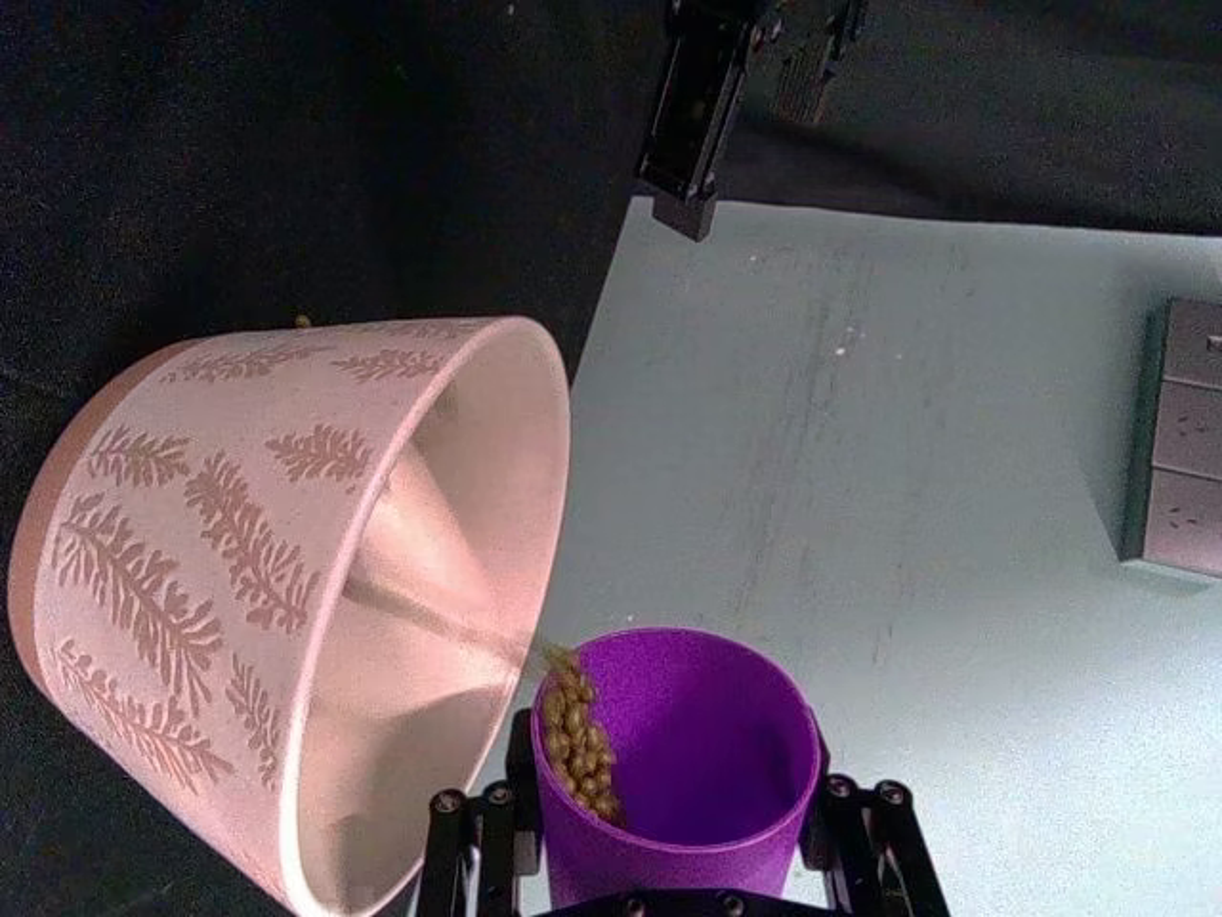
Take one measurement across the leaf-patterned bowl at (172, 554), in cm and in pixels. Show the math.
Actual size ≈ 10.1 cm
Edges: (194, 832), (359, 325)
Size in the image = √((359 − 194)² + (832 − 325)²) = 533 px
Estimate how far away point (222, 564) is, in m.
0.122
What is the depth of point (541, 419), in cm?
21.0
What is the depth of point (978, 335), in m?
0.779
